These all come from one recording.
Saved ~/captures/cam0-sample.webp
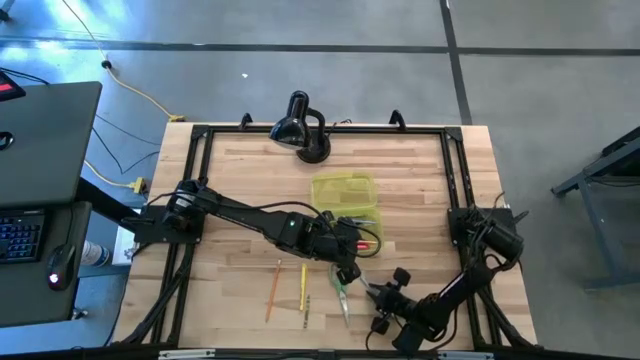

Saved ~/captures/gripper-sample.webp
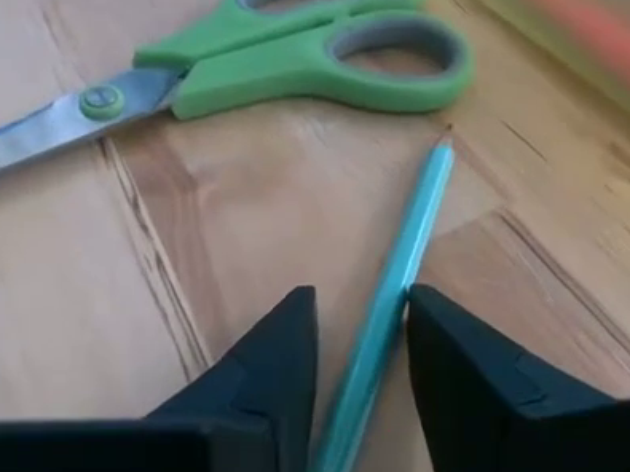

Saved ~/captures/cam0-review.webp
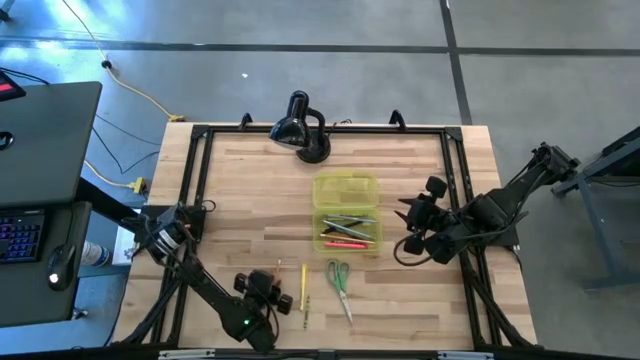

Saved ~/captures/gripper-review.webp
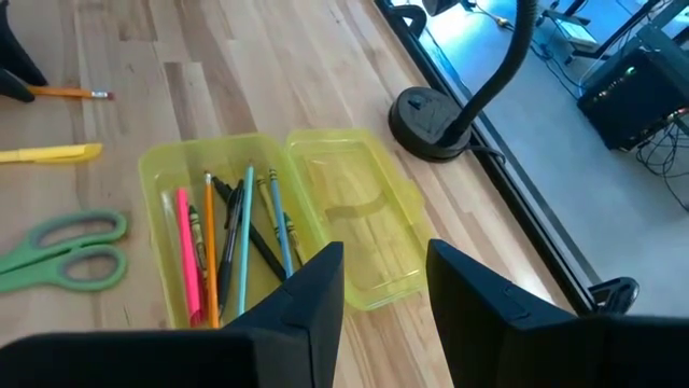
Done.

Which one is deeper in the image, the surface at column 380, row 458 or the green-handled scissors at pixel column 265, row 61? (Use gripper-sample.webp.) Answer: green-handled scissors at pixel column 265, row 61
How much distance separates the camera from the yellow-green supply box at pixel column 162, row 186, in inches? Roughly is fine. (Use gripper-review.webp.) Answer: 14
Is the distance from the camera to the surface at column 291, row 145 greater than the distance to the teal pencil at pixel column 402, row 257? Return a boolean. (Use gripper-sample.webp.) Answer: True
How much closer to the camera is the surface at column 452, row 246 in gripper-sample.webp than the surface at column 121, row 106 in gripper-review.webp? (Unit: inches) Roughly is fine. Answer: 10
